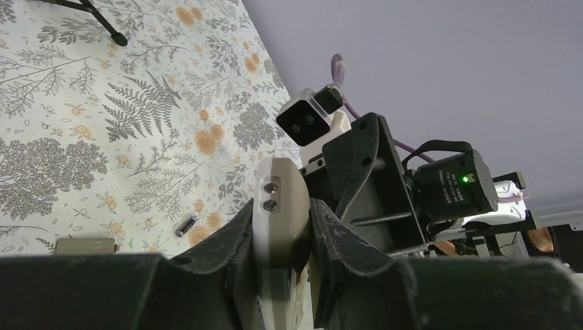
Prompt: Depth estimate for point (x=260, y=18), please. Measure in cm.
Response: Roughly 79.7 cm.

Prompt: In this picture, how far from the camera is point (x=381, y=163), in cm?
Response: Roughly 20.8 cm.

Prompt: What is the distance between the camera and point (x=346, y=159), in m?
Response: Roughly 0.232 m.

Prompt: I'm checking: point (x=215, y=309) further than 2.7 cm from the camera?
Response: Yes.

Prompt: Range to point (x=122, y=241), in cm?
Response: Roughly 37.1 cm.

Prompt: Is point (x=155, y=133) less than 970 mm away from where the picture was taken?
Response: Yes.

